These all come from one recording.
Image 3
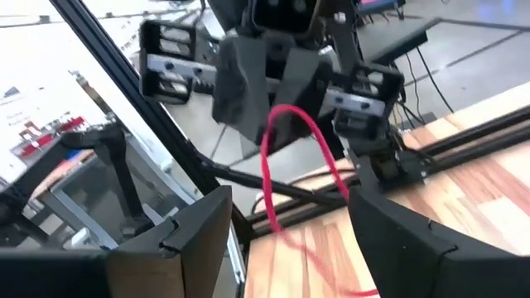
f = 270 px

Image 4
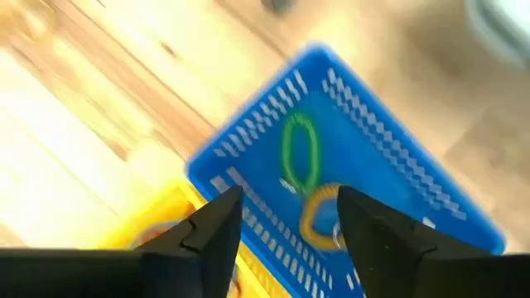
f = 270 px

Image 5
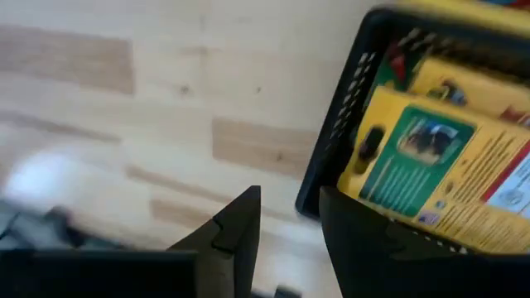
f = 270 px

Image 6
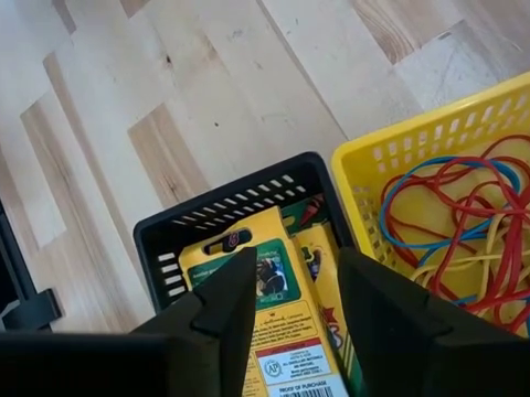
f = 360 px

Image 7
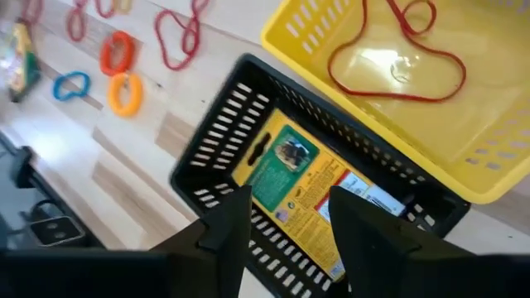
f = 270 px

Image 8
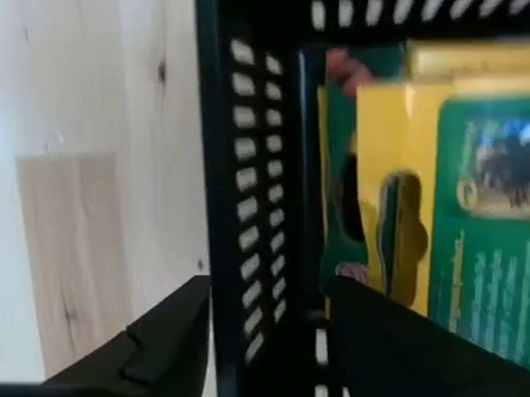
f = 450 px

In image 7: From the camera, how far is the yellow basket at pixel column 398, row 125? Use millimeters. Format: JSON {"answer_mm": 182}
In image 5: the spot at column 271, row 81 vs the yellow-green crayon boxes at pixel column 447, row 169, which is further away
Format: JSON {"answer": "spot at column 271, row 81"}
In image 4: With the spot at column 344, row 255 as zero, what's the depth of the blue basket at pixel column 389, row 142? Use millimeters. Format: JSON {"answer_mm": -47}
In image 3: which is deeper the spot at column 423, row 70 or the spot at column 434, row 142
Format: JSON {"answer": "spot at column 423, row 70"}
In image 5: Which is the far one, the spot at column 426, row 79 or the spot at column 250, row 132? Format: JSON {"answer": "spot at column 250, row 132"}
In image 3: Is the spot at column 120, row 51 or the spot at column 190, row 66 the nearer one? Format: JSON {"answer": "spot at column 190, row 66"}
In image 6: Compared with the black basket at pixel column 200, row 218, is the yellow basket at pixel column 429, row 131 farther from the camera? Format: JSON {"answer": false}
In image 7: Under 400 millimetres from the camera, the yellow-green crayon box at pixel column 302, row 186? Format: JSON {"answer": true}
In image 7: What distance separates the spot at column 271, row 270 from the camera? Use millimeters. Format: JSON {"answer_mm": 170}
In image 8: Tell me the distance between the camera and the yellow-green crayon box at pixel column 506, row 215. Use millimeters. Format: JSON {"answer_mm": 100}
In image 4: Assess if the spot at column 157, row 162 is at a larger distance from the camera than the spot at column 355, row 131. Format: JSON {"answer": true}
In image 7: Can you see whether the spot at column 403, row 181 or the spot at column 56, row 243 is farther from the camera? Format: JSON {"answer": "spot at column 56, row 243"}
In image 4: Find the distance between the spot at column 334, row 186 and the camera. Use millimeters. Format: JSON {"answer_mm": 207}
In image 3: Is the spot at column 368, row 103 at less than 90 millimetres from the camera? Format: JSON {"answer": false}
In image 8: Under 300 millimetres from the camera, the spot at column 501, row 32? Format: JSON {"answer": true}
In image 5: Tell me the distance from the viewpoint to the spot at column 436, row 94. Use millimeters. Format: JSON {"answer_mm": 133}
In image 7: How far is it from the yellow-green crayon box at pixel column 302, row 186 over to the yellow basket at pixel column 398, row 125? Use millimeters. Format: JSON {"answer_mm": 78}
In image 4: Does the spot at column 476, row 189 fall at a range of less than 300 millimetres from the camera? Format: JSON {"answer": true}
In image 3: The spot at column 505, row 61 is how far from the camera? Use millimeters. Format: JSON {"answer_mm": 2150}
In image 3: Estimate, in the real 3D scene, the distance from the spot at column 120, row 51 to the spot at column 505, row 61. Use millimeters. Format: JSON {"answer_mm": 2803}
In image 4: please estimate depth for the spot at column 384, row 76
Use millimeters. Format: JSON {"answer_mm": 197}
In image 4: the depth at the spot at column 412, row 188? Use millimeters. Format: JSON {"answer_mm": 192}
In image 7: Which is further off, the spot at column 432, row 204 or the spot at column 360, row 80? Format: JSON {"answer": "spot at column 360, row 80"}
